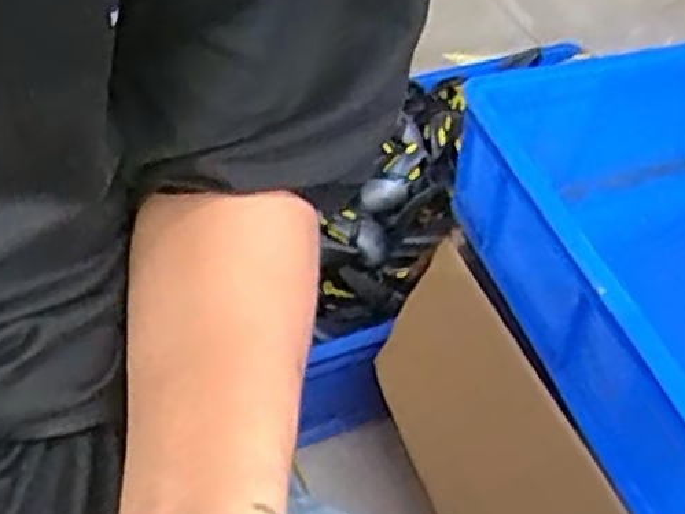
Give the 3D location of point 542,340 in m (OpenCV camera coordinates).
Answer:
(0.168, 0.070, 0.774)

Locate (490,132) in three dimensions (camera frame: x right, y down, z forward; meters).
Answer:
(0.123, -0.102, 0.769)

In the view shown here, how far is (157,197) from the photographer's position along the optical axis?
0.367m

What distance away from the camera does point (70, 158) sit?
28.5 centimetres

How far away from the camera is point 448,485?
949 millimetres

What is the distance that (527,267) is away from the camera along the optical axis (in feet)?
2.544

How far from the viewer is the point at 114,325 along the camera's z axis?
1.140 feet

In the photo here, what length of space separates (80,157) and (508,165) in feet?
1.691

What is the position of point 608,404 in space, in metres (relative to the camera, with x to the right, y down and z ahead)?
(0.204, 0.113, 0.706)

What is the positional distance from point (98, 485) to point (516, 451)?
0.645 metres

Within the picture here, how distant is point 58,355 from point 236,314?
0.069 meters

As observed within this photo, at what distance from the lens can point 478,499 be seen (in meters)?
0.929

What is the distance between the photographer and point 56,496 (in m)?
0.320

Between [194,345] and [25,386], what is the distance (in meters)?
0.060

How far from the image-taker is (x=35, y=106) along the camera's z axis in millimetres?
261

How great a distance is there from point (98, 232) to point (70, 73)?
0.376 ft

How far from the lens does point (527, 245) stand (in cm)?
76.3

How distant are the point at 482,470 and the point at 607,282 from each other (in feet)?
1.094
